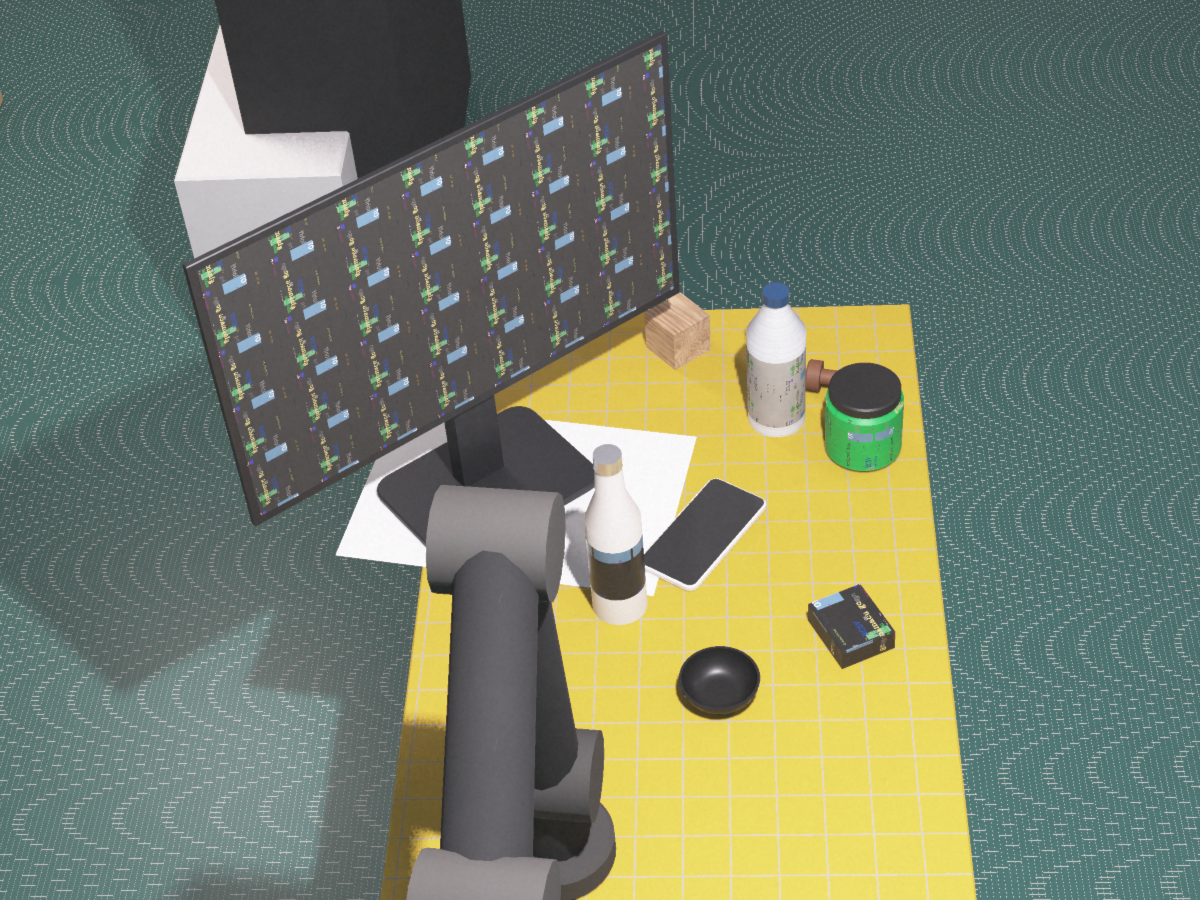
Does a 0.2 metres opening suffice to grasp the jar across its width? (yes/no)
yes
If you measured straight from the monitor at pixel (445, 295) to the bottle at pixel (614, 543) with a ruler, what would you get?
The estimated distance from the bottle at pixel (614, 543) to the monitor at pixel (445, 295) is 0.32 metres.
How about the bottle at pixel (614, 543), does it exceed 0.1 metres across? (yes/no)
no
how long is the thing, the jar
Tip to tip, the jar measures about 0.12 metres.
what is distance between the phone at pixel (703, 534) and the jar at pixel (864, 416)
The segment joining the phone at pixel (703, 534) and the jar at pixel (864, 416) has a length of 0.22 metres.
